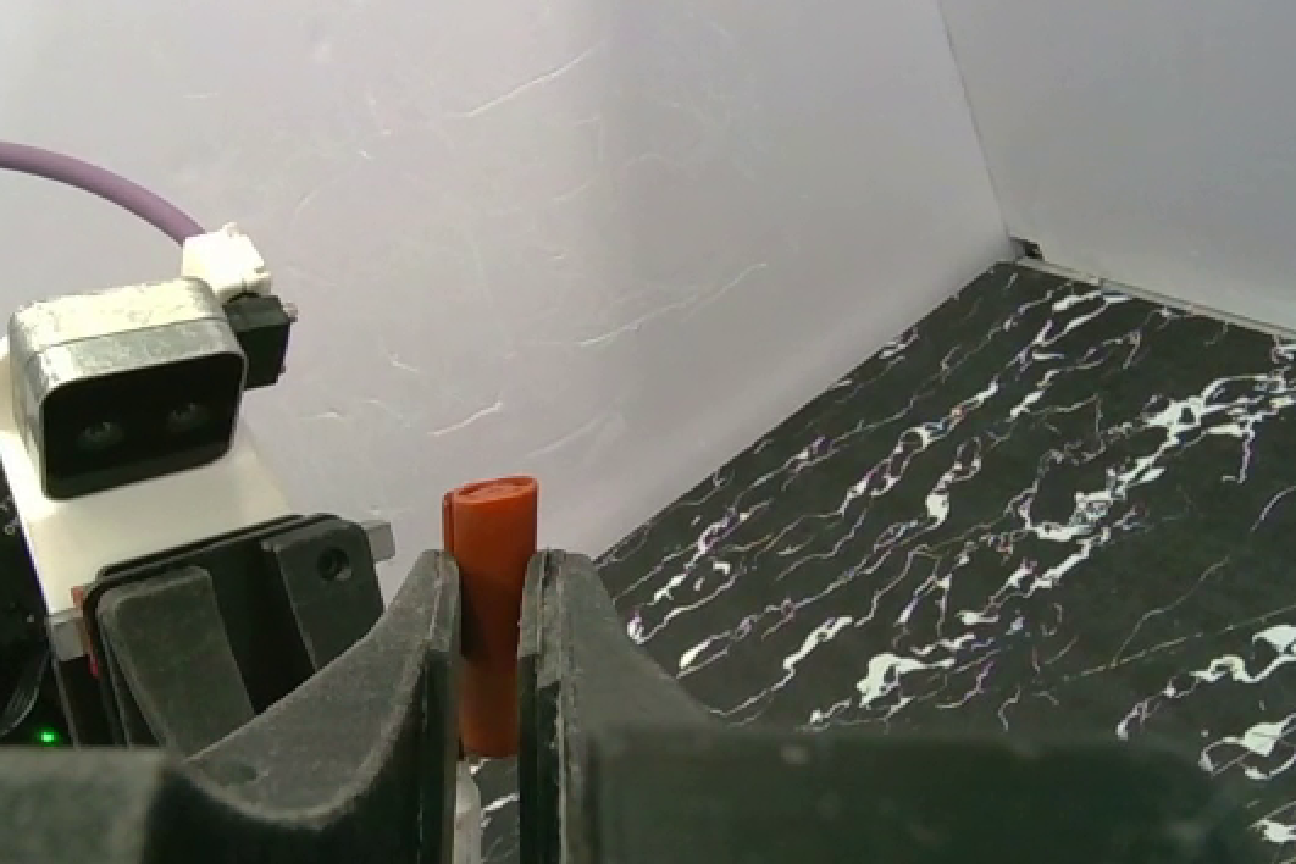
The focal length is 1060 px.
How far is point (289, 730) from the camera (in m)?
0.083
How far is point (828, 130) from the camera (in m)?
0.808
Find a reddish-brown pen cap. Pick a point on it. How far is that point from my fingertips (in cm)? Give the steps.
Where the fingertips would meet: pixel (503, 572), depth ≈ 14.9 cm
Reddish-brown pen cap: pixel (494, 511), depth ≈ 13.9 cm
Ahead = object depth - fingertip depth = 13.9 - 14.9 = -1.0 cm
Right of the fingertips ≈ -0.1 cm
Down from the fingertips ≈ -0.9 cm
Straight-line distance = sqrt(ahead^2 + right^2 + down^2) = sqrt((-1.0)^2 + (-0.1)^2 + (-0.9)^2) = 1.3 cm
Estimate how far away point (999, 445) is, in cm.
71.5
